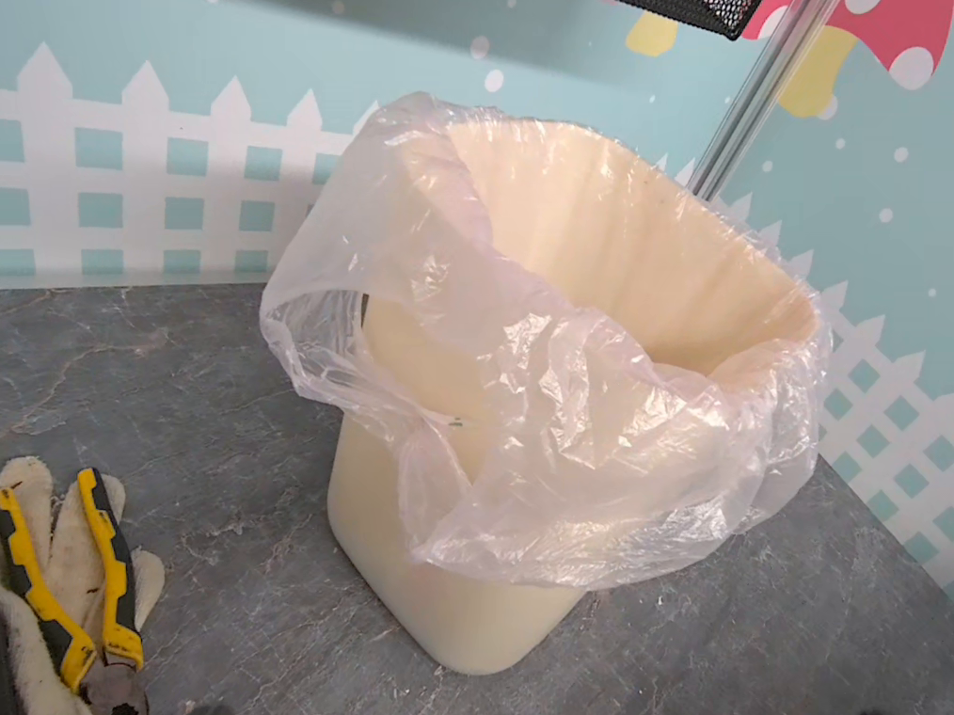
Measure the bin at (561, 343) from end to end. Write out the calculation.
Physical span ≈ 23.0 cm
Opposite edges: (399, 102), (664, 572)
Span in the image = sqrt((664 - 399)^2 + (572 - 102)^2) = 540 px
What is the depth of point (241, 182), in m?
0.562
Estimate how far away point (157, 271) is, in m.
0.572
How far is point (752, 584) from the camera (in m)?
0.583
